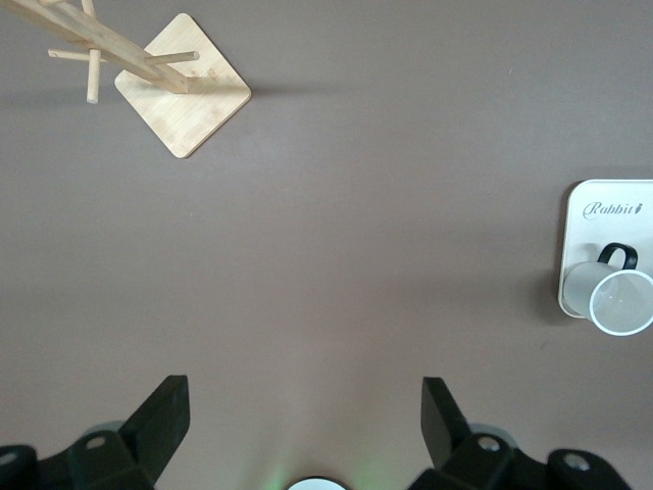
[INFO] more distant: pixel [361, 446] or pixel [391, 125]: pixel [361, 446]
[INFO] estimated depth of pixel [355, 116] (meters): 0.612
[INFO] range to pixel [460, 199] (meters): 0.624
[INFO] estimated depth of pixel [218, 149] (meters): 0.632
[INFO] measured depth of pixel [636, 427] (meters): 0.671
